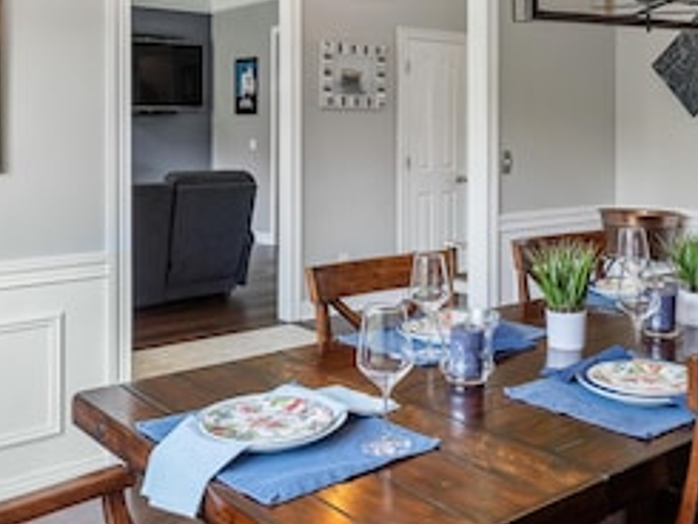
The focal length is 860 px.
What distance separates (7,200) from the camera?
299 centimetres

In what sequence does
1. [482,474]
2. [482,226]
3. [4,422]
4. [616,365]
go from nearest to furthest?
[482,474] → [616,365] → [4,422] → [482,226]

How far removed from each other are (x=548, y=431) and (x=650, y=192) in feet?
11.1

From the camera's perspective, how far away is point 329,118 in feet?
18.9

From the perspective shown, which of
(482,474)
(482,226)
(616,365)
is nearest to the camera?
(482,474)

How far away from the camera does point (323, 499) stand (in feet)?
4.54

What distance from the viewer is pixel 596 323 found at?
7.74 ft

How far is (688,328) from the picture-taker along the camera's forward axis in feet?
7.41

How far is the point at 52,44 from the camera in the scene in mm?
2982

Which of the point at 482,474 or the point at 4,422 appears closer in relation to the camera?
the point at 482,474

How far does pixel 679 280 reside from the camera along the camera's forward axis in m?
2.45

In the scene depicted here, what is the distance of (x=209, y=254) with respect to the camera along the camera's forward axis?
620 centimetres

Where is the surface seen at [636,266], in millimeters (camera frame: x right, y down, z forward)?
(755, 8, 2197)

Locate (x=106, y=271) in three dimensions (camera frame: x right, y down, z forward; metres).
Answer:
(-0.85, 0.01, 3.22)

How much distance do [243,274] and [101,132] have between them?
348 centimetres

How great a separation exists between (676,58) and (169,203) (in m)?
3.33

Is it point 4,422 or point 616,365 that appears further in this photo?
point 4,422

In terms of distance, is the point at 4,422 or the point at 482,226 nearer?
the point at 4,422

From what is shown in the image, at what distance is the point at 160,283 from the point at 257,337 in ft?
3.29

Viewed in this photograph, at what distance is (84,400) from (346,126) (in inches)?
164

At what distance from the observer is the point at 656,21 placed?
2.24 metres

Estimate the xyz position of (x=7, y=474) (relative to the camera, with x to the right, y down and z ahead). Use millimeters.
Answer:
(-1113, 675, 3138)

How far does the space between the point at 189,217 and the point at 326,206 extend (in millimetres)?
926
